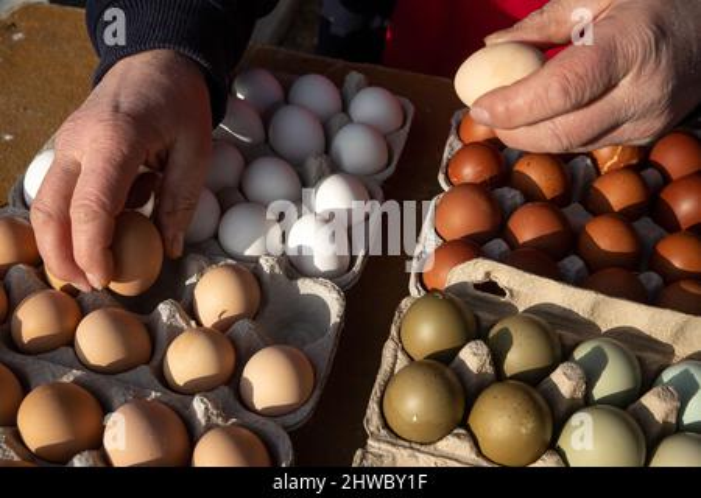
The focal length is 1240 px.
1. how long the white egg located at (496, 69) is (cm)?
5.7
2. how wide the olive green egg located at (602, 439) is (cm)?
4.3
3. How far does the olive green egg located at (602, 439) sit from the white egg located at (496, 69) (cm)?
25.2
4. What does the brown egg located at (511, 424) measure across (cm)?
4.5
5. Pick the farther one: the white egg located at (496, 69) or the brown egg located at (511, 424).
white egg
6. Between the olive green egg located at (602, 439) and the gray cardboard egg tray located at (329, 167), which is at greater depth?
gray cardboard egg tray
